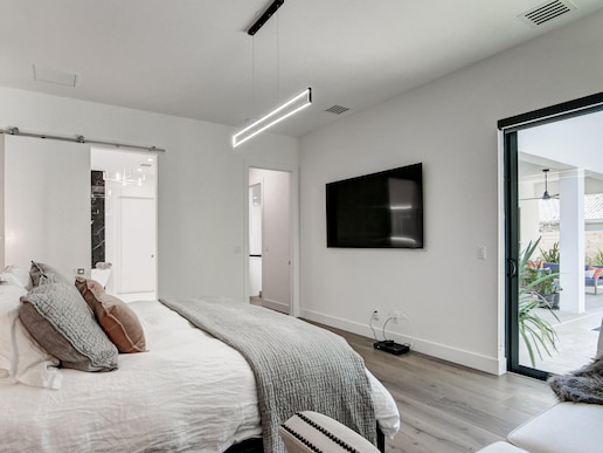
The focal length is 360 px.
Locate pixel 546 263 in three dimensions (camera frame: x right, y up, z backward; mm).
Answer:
(2131, -332, -3254)

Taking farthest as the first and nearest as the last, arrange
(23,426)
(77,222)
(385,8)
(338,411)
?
(77,222) → (385,8) → (338,411) → (23,426)

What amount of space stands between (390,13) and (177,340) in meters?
2.60

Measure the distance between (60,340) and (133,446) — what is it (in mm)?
498

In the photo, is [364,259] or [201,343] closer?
[201,343]

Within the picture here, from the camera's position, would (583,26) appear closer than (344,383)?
No

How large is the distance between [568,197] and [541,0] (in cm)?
155

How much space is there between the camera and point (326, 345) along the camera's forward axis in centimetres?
180

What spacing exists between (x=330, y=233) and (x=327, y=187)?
25.4 inches

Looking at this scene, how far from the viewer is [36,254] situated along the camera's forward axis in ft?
12.0

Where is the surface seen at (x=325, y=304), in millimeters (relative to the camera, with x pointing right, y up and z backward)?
(332, -1134, -5146)

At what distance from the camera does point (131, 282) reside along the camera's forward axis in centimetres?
754

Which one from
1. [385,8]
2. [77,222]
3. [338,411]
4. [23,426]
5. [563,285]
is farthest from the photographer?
[77,222]

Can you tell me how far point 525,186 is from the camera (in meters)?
3.34

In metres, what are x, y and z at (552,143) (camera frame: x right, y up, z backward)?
(2.14, 0.71, -3.22)

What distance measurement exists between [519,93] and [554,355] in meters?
2.24

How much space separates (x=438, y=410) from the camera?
254 centimetres

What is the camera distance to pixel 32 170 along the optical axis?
12.1ft

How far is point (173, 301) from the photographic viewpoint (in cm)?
281

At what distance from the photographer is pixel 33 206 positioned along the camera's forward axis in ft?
12.1

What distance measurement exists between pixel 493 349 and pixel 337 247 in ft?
7.32

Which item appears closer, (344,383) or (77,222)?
(344,383)

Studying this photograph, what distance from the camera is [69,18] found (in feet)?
8.25
